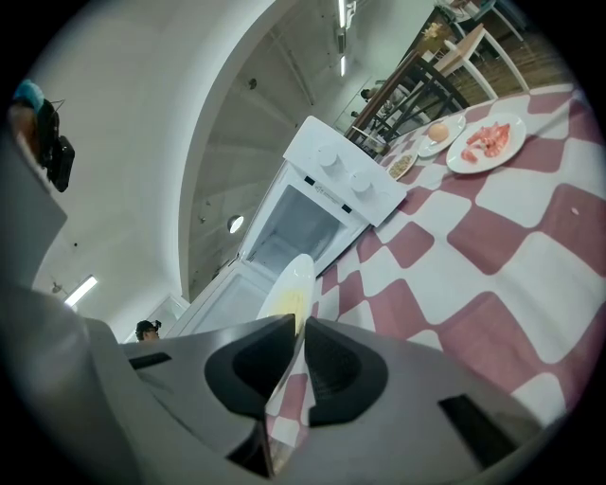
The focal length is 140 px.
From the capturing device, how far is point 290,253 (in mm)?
636

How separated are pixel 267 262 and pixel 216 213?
10.908ft

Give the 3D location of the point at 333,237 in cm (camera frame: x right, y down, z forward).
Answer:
(8.7, -0.9, 40.0)

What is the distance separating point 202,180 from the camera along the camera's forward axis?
2222 mm

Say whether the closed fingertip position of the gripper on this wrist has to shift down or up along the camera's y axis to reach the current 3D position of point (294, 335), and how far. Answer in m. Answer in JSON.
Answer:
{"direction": "down", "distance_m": 0.020}

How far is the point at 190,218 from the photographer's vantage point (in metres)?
1.512

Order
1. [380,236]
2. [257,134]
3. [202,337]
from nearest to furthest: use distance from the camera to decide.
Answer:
[202,337] → [380,236] → [257,134]

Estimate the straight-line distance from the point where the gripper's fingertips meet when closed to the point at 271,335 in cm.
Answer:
3.4

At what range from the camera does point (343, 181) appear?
0.839ft

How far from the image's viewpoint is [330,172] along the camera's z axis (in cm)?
25.3

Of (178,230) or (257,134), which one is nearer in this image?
(178,230)

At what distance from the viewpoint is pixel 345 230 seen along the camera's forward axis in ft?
1.144

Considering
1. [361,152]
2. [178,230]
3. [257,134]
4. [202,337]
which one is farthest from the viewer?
[257,134]

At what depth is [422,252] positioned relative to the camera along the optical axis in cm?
16.2

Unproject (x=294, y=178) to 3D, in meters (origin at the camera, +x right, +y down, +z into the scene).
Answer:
(-0.018, -0.138, 0.303)

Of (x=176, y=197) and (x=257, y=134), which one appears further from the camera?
(x=257, y=134)

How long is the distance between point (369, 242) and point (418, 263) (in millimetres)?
151

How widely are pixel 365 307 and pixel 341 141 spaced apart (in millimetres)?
283

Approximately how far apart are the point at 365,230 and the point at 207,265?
4.708 m

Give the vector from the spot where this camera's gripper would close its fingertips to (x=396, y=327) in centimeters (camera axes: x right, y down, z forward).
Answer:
(11.5, 4.7, 2.8)

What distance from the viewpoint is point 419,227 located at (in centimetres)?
19.0

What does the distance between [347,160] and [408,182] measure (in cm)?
17.9

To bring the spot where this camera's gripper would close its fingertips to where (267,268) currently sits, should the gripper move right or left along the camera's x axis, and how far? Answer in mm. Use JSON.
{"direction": "left", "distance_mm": 114}

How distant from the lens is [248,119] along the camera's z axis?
2.142 metres

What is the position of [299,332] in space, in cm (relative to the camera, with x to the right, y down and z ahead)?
(-0.3, 7.3, 10.4)

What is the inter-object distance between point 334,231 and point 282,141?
161.90 inches

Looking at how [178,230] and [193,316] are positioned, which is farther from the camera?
[178,230]
